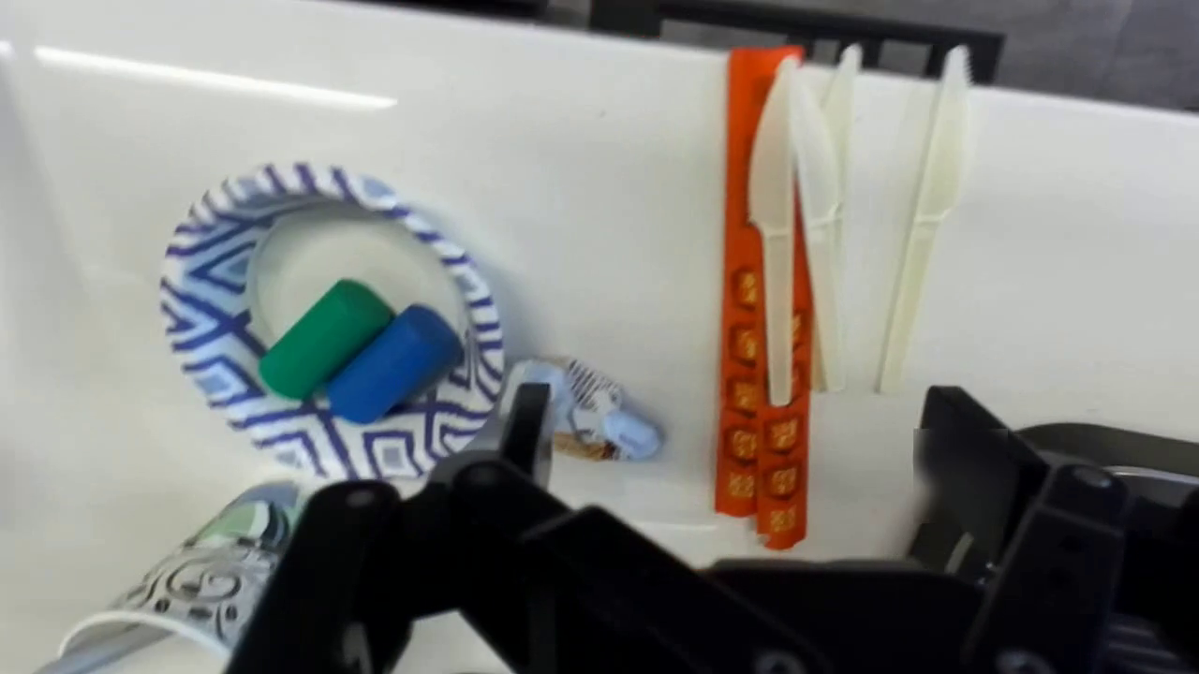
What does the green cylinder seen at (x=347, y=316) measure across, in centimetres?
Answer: 2.8 cm, roughly.
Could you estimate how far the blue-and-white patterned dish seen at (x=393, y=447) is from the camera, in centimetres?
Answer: 32.7 cm, roughly.
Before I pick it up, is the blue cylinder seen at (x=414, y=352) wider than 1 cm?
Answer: yes
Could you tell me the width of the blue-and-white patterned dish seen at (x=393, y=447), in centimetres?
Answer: Roughly 15.2 cm.
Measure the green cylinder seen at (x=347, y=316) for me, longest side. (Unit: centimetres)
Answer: 6.6 cm end to end.
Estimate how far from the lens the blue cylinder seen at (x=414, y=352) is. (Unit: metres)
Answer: That's 0.306 m.
